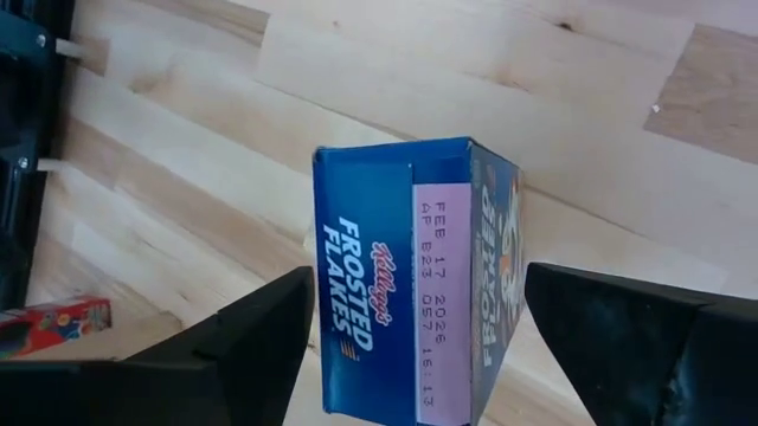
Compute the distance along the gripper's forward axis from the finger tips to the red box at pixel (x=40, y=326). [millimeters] That'd be 156 mm.
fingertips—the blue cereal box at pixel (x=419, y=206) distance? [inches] The gap is 1.2 in.
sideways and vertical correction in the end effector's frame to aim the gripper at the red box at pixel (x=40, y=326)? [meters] The gripper should go 0.282 m left and 0.130 m down.
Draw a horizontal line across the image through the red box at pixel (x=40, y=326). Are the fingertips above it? Yes.
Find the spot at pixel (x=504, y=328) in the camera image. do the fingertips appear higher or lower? The fingertips are higher in the camera image.
